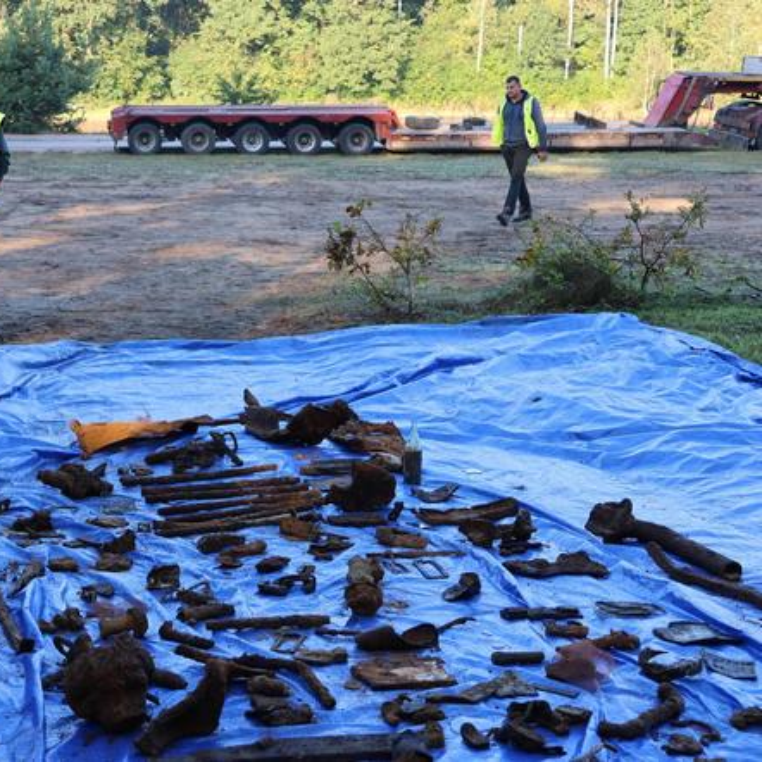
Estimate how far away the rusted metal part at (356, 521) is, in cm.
605.1
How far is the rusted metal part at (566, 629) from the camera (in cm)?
488.3
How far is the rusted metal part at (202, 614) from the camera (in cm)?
505.1
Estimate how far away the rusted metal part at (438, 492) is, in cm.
649.2
